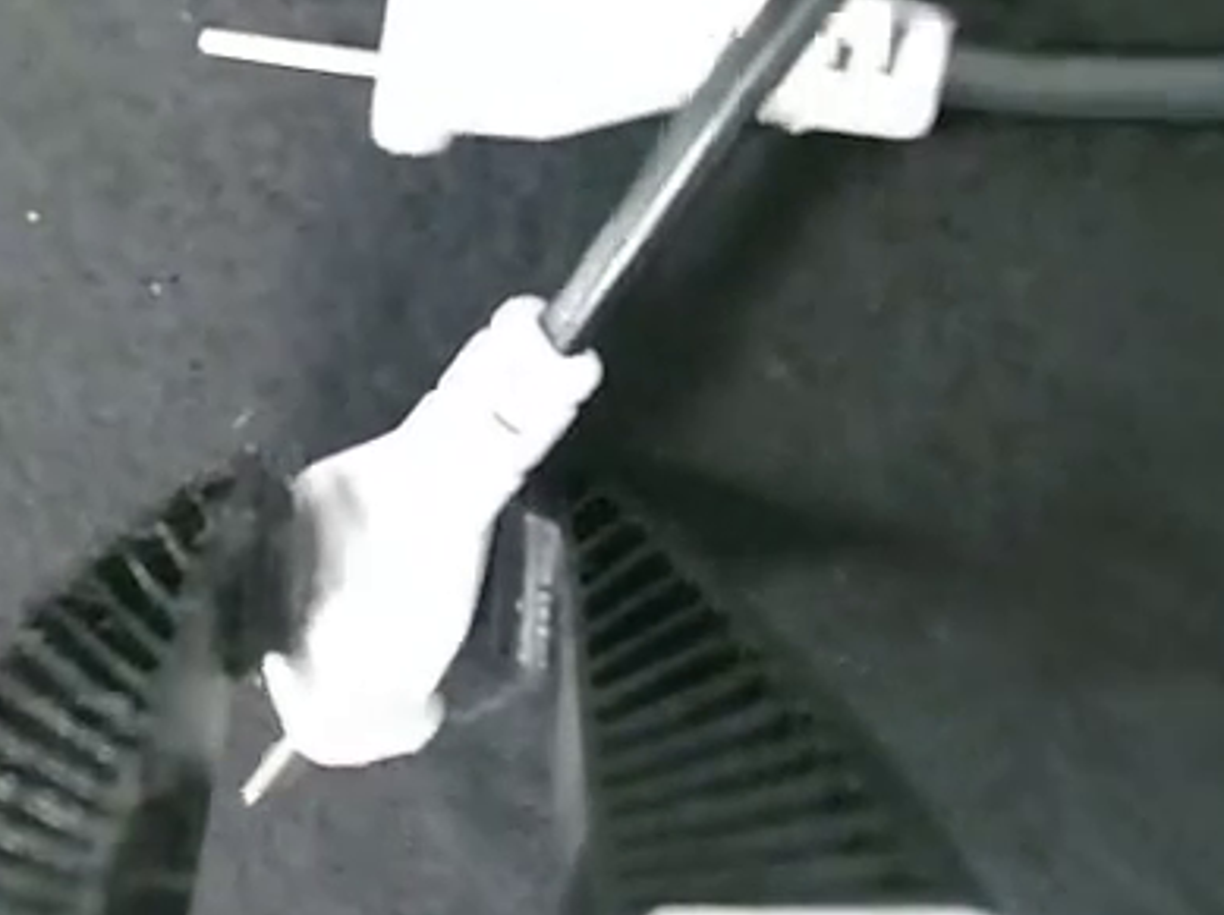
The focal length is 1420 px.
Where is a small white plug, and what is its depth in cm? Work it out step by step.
Position in the image: (401, 510)
Edges: (297, 504), (480, 588)
Apparent span = √((480 - 297)² + (588 - 504)²) = 201 px
Real span ≈ 1.7 cm
Distance from the camera = focal length · real span / apparent span = 1420 · 1.7 / 201 = 12.0 cm
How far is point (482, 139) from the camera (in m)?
0.110
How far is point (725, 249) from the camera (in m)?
0.106
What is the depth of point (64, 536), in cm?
13.3
